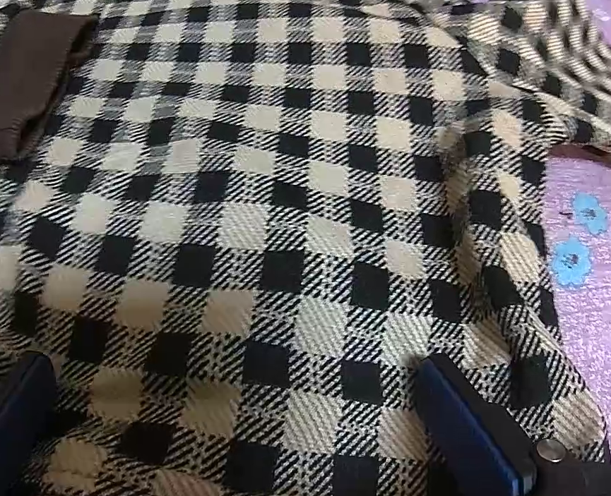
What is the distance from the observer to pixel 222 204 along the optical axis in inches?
5.31

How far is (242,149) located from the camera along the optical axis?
14.9 centimetres

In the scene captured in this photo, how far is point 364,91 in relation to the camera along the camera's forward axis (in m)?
0.171

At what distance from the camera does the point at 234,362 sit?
107 millimetres

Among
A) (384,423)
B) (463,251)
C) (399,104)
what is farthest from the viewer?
(399,104)

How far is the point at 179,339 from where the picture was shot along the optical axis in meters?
0.110

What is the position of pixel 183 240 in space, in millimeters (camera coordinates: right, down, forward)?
(-36, -2, 126)

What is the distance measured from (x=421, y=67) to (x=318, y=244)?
101 millimetres

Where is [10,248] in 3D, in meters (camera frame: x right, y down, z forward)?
(-0.093, 0.001, 0.115)

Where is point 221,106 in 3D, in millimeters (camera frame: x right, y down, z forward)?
(-32, -55, 162)

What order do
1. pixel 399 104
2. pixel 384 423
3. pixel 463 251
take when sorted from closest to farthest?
pixel 384 423
pixel 463 251
pixel 399 104

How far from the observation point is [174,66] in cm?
17.4

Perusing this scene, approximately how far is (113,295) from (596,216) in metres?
0.189

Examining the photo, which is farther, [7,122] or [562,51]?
[562,51]

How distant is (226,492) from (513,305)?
0.093 meters

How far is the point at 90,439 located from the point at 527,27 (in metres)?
0.240

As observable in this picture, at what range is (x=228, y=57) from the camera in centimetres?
18.0

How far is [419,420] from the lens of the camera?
10.5 centimetres

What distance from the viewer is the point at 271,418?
10.0 centimetres

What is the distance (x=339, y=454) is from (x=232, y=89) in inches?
5.52

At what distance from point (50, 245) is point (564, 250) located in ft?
0.598

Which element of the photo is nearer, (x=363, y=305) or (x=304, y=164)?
(x=363, y=305)

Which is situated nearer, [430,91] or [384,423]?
[384,423]
